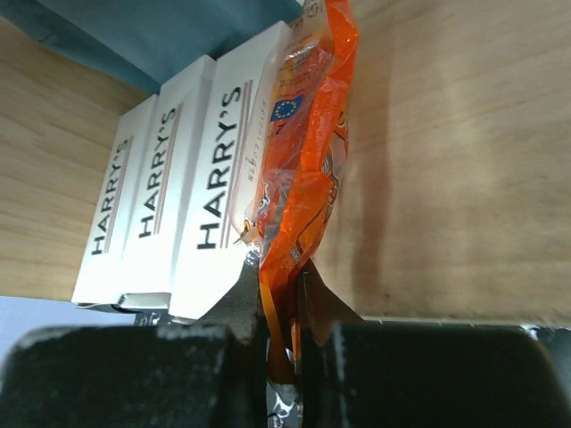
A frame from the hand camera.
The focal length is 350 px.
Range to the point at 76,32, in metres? 0.260 m
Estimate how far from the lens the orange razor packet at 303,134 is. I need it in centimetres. 12.2 cm
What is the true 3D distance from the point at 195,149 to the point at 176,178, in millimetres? 22 mm
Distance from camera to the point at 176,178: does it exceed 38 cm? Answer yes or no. No
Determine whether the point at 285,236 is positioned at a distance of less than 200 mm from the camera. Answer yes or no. Yes
